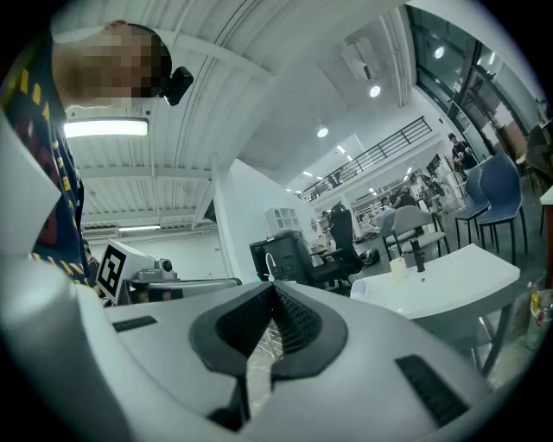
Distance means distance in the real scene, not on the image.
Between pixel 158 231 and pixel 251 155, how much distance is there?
17.407ft

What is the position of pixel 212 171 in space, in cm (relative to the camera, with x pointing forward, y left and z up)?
(204.9, 106.3, 81.1)

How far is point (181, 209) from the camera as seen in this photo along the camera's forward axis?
3.236 metres

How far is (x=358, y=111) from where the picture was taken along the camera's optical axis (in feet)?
14.652

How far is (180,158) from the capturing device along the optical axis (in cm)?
173.6

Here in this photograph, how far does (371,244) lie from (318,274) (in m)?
3.428

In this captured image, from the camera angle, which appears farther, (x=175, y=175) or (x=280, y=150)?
(x=280, y=150)

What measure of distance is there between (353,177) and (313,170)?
8.415ft

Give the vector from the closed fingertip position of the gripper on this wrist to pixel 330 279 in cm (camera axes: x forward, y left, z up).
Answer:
(109.2, -57.3, -56.8)

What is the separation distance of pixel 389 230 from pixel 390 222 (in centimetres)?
11.8

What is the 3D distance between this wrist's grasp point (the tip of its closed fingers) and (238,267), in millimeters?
1615

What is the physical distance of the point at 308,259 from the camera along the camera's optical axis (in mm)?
1789

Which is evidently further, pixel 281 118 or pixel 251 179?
pixel 281 118

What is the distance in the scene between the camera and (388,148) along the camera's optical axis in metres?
4.114

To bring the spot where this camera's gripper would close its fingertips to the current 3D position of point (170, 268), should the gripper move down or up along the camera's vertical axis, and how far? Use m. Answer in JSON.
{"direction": "down", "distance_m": 0.028}

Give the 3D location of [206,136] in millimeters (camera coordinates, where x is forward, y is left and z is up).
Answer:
(1585, 999, 1188)

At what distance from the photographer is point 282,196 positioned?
4323 mm

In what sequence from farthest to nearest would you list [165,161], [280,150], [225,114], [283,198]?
[280,150], [283,198], [165,161], [225,114]

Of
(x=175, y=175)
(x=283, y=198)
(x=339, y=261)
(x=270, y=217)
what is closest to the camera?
(x=339, y=261)

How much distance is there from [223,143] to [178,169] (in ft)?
3.202

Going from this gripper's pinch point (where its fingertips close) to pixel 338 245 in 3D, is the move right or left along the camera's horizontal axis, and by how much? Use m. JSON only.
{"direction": "right", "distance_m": 0.796}

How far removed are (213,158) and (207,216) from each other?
211.2 cm

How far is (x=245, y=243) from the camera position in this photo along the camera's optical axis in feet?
5.721

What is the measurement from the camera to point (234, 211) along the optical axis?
72.42 inches

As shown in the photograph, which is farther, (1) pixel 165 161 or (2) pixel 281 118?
(2) pixel 281 118

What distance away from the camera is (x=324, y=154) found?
21.774 feet

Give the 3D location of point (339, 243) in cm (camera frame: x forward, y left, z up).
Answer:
(147.9, -78.2, -31.0)
